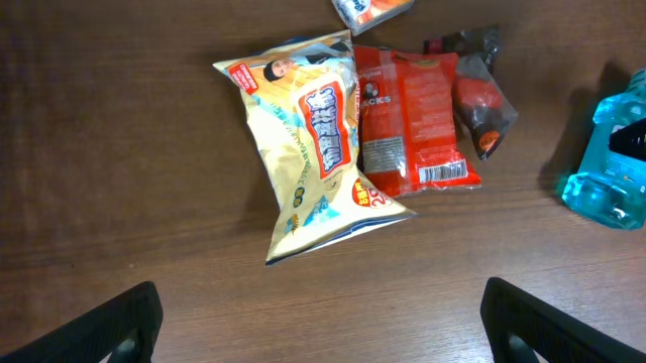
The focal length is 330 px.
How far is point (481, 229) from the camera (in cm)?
34.7
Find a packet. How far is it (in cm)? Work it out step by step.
Location: (488, 114)
Opposite edges: (460, 59), (501, 141)
Span in pixels = sqrt((501 - 460)^2 + (141 - 59)^2) = 92 px
Real span: about 9.7 cm
Depth = focal length * real span / span in pixels = 330 * 9.7 / 92 = 34.8 cm
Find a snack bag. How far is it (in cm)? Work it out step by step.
Location: (297, 82)
Opposite edges: (289, 44), (341, 240)
Span in pixels = sqrt((341 - 289)^2 + (240 - 44)^2) = 203 px
Real span: about 18.3 cm
Depth = focal length * real span / span in pixels = 330 * 18.3 / 203 = 29.7 cm
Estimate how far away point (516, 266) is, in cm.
34.8
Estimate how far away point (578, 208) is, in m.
0.345
